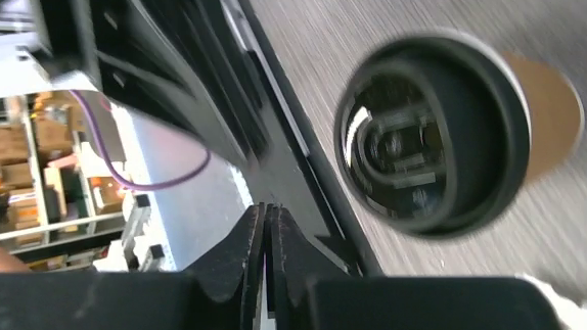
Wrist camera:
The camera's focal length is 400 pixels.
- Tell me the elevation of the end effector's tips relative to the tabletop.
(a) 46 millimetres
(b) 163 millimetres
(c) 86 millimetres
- b
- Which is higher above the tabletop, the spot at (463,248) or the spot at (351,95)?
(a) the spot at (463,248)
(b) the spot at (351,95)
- b
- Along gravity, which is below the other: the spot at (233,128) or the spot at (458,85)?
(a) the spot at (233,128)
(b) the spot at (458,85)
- b
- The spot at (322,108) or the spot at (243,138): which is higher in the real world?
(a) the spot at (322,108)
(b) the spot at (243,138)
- b
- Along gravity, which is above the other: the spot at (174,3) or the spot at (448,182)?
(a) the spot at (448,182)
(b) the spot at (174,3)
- b
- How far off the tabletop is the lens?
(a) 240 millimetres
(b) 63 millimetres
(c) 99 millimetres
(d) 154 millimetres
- a
